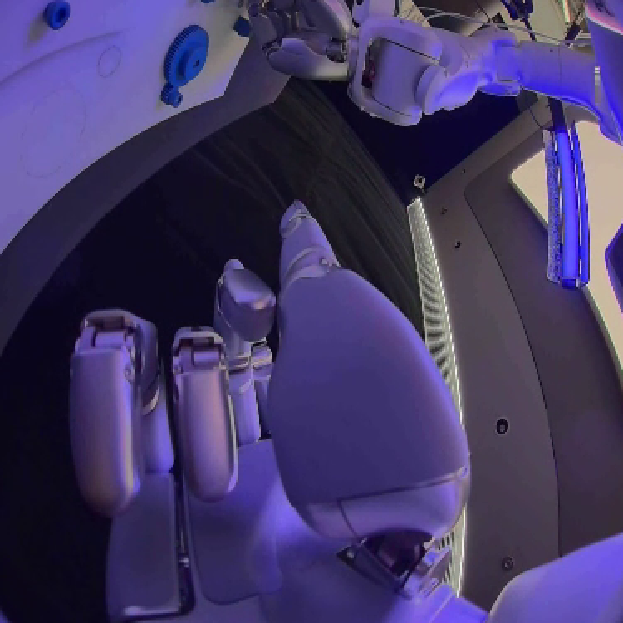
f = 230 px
In this image, the depth of point (454, 294) is roughly 5.7 feet.
Point (188, 113) lies at roughly 0.9 feet from the camera.
Point (446, 261) appears at a camera distance of 6.5 feet.
The vector from point (454, 294) to point (401, 160) has a length of 5.4 feet.
The depth of point (158, 110) is 0.6 feet.
